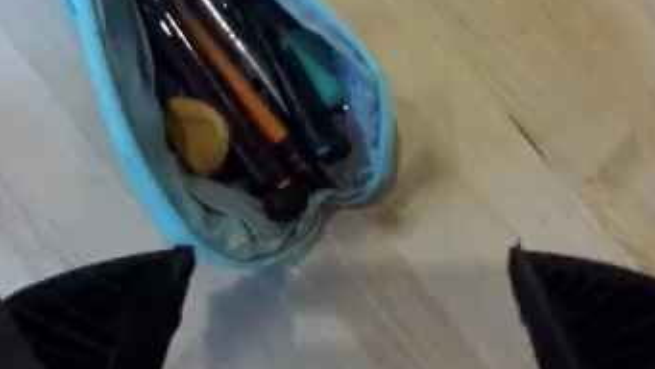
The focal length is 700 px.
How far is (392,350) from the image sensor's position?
14.08 inches

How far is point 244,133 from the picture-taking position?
33.5 cm

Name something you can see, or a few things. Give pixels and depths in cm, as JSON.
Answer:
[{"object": "orange pen", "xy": [235, 83], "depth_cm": 33.4}]

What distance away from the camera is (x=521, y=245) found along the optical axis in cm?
36.1

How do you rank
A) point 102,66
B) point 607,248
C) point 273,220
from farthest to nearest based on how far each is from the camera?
point 607,248, point 273,220, point 102,66

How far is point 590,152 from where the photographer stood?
36.5cm

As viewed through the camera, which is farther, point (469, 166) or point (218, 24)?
point (469, 166)

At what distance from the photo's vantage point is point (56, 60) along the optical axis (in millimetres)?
377

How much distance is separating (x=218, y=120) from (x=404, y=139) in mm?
98

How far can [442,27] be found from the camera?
0.37 m

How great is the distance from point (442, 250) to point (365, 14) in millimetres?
131

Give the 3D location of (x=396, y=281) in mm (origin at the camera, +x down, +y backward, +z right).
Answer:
(50, -361, 36)

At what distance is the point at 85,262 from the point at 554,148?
0.822ft

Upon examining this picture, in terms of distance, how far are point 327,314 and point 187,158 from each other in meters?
0.11

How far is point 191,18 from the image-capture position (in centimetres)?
33.7

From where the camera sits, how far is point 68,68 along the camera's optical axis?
0.38 m

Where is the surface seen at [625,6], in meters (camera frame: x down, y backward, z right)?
(-0.095, -0.373, 0.158)

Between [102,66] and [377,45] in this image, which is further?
[377,45]
